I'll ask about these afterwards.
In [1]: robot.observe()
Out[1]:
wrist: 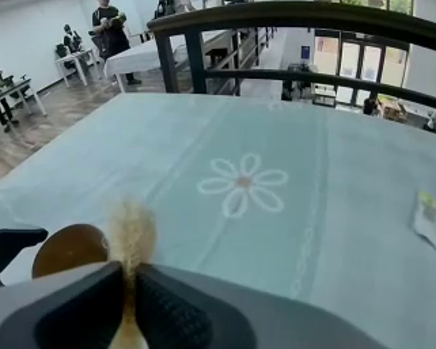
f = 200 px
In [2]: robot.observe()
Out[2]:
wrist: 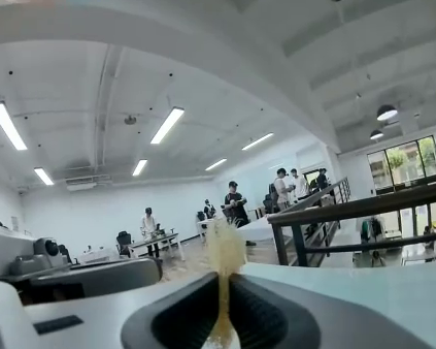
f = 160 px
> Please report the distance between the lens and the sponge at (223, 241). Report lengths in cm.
11.0
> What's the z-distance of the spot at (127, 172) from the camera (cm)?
503.5
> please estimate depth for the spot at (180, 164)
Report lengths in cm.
604.0
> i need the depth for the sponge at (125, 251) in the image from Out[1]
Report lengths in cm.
10.2
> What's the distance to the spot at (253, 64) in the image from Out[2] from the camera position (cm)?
132.0
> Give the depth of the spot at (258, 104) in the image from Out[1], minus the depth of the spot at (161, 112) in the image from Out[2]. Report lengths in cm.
-287.4
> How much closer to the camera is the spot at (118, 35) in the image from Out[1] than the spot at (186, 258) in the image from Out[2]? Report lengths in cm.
133.9
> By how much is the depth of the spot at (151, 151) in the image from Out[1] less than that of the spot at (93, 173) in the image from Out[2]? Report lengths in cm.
383.1
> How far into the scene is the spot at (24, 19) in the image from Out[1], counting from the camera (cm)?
271.5
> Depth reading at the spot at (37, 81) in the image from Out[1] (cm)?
358.7
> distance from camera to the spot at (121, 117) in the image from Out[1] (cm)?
61.9
